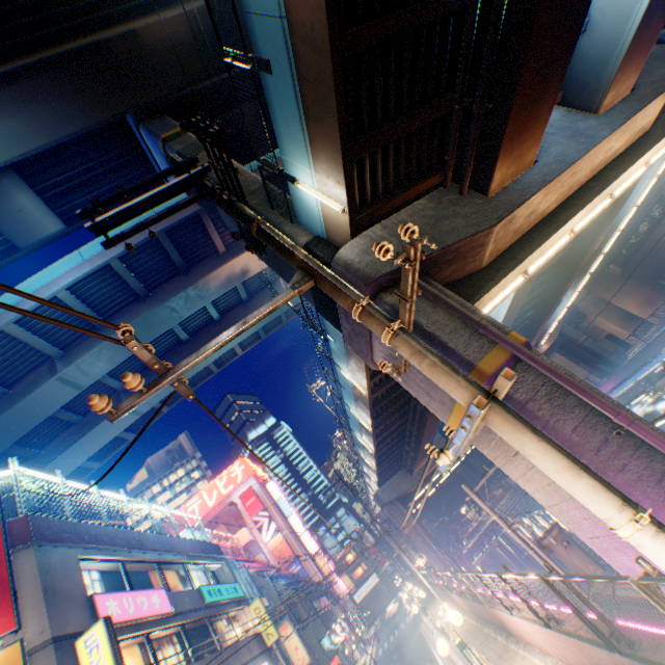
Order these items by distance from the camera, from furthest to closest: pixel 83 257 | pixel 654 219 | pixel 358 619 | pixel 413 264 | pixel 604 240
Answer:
pixel 358 619 > pixel 654 219 > pixel 604 240 > pixel 83 257 > pixel 413 264

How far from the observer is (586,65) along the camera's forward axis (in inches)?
385

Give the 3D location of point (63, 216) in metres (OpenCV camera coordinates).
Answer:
(-14.58, -6.29, 18.05)

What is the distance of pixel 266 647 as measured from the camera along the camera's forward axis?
65.3 feet

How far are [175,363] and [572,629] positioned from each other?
84.1ft

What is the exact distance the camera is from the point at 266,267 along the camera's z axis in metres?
25.5

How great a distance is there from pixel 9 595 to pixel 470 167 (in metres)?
17.1

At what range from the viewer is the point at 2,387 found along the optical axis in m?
19.7

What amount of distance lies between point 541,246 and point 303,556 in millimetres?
56494

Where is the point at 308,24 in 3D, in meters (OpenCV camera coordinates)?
(-0.40, -5.03, 5.43)

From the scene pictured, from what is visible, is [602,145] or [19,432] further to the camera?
[19,432]

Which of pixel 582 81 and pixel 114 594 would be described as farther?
pixel 114 594

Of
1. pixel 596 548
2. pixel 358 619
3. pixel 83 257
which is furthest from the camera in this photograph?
pixel 358 619

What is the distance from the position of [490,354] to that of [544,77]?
616cm

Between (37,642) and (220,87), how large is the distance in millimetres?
22883

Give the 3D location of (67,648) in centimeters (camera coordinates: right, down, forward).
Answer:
(-754, 899, 945)

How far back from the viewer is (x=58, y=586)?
10539 millimetres

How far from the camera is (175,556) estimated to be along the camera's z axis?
17.8 m

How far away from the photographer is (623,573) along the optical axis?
6582 mm

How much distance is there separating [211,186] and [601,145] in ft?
36.9

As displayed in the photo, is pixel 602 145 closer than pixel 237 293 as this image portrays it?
Yes

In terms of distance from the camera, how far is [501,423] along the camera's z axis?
7.56 feet

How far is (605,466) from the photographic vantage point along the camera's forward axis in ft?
17.8
